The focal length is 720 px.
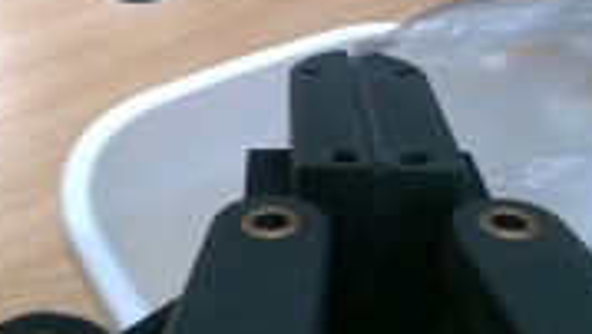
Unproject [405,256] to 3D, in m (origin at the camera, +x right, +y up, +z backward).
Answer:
(0.013, -0.011, -0.088)

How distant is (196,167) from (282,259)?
0.366 ft

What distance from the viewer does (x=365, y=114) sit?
100 mm

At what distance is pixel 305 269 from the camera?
70 mm

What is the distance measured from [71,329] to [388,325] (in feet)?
0.139

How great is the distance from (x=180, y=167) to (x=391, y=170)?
0.098 metres

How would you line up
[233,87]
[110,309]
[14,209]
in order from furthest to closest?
[14,209], [233,87], [110,309]

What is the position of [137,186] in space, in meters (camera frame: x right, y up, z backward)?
(-0.036, -0.004, -0.163)

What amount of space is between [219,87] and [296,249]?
0.105m

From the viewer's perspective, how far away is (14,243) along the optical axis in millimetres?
321

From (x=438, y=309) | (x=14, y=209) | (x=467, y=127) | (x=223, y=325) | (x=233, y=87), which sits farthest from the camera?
(x=14, y=209)

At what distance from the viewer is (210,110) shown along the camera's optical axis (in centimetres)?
17.5

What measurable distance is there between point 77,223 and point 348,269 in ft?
0.213

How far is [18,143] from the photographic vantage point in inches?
14.41

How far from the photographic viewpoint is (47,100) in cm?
39.3

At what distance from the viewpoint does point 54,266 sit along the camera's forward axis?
315mm

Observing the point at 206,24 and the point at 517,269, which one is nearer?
the point at 517,269

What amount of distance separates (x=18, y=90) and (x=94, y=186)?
0.279 meters

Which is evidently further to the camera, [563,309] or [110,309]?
[110,309]

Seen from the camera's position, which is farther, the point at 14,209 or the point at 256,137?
the point at 14,209

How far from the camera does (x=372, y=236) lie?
8.8 centimetres

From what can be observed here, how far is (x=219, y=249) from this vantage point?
0.073 metres

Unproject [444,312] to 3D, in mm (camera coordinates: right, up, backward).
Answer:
(17, -17, -83)
